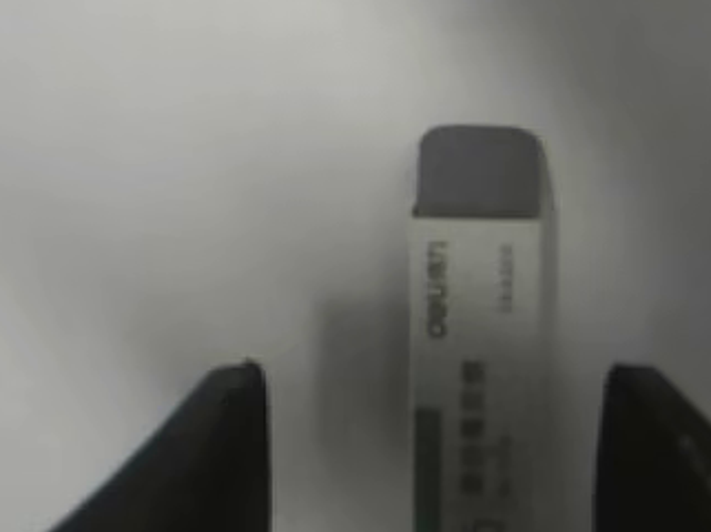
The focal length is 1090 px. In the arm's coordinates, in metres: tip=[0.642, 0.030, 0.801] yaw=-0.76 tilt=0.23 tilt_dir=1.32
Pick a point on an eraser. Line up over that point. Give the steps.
Eraser: at (475, 406)
Spot straight below the gripper: (449, 399)
Gap right in the image ≈ 0.004 m
Gap up in the image ≈ -0.001 m
Image right, in the arm's axes = (cos(yaw), sin(yaw)) = (cos(-0.76), sin(-0.76)) = (0.725, -0.689)
Image up, in the arm's axes = (-sin(yaw), cos(yaw)) = (0.689, 0.725)
Move = gap right × image right + gap up × image up = 0.004 × (0.725, -0.689) + (-0.001) × (0.689, 0.725) = (0.002, -0.003) m
Target = tip + move = (0.642, 0.030) + (0.002, -0.003) = (0.644, 0.027) m
Distance to move = √(0.002² + (-0.003)²) = 0.004 m
Lined up before the move (within 0.02 m)? 0.004 < 0.02, so yes
